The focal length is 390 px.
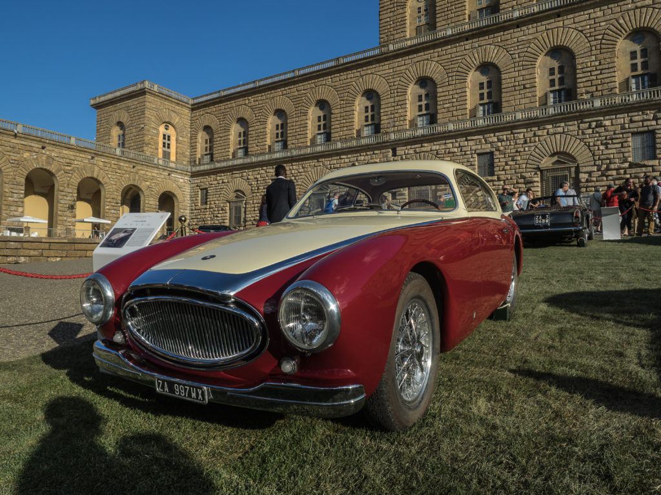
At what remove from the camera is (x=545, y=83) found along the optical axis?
1927cm

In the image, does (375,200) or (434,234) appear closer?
(434,234)

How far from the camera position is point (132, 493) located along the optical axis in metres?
1.50

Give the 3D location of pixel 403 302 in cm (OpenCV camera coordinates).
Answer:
(34, 26, 184)

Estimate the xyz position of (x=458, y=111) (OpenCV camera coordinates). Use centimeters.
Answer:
(687, -729, 2111)

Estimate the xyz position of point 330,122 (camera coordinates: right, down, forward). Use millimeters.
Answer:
(21, -8185, 25656)

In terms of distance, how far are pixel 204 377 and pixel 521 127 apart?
2064 cm

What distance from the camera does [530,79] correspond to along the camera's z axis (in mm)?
19328

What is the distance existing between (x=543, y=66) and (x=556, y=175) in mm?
5623

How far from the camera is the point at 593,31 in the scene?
58.9ft

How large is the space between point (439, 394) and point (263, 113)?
28.4 m

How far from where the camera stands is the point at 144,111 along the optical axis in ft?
93.8

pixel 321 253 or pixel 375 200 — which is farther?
pixel 375 200

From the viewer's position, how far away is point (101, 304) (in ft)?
7.53

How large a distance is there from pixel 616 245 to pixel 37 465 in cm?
1042

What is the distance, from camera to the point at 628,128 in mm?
16703

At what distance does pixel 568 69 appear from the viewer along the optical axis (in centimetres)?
1873

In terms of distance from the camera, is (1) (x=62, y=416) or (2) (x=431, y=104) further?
(2) (x=431, y=104)

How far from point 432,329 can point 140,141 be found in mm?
31427

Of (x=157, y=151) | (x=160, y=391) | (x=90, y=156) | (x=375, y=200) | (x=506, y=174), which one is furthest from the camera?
(x=157, y=151)

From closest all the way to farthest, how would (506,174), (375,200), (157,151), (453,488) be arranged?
(453,488), (375,200), (506,174), (157,151)

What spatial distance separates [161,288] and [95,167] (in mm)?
26921

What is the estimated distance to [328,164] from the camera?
24531 mm
